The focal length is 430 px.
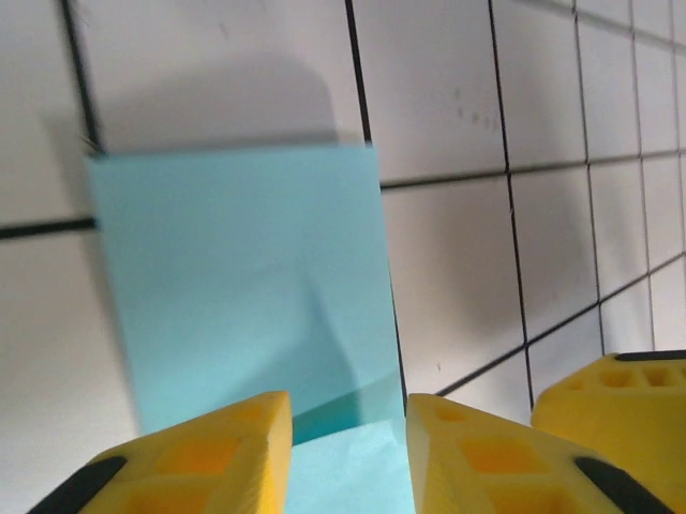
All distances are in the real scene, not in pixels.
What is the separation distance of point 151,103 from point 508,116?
0.619ft

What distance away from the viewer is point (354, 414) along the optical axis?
17.0cm

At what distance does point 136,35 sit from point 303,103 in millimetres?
57

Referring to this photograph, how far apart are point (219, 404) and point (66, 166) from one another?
0.083 metres

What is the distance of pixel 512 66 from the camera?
0.237 meters

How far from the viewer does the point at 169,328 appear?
0.419ft

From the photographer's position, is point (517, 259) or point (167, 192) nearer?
point (167, 192)

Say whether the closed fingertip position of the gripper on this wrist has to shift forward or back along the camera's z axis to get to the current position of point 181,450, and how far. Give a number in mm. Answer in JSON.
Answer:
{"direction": "back", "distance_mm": 24}

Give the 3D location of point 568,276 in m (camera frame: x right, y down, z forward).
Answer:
(0.149, 0.011, 0.277)

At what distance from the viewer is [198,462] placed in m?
0.073

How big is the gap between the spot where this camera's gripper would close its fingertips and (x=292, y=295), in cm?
6.6

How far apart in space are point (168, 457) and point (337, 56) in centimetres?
15.0

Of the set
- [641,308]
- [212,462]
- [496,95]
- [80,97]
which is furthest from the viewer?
[641,308]

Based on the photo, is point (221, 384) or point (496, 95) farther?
point (496, 95)

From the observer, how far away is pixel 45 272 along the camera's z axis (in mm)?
109

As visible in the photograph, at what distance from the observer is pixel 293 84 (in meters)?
0.153

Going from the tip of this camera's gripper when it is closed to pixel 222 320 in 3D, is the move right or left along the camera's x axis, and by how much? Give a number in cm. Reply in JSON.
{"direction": "left", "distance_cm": 4.0}

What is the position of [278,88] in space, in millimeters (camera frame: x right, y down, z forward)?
(-22, -61, 149)

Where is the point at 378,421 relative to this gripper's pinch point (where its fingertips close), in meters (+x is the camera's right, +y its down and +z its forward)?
(0.014, 0.034, 0.084)

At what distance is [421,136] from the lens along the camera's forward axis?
193mm

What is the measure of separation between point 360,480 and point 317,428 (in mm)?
33

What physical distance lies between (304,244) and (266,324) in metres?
0.032

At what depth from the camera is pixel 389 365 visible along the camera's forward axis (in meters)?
0.181

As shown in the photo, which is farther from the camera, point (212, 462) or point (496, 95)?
point (496, 95)

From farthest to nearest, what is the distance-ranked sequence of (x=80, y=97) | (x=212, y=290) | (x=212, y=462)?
1. (x=212, y=290)
2. (x=80, y=97)
3. (x=212, y=462)

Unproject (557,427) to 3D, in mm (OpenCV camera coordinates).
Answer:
(75, 59, 146)

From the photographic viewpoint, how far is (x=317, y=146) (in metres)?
0.159
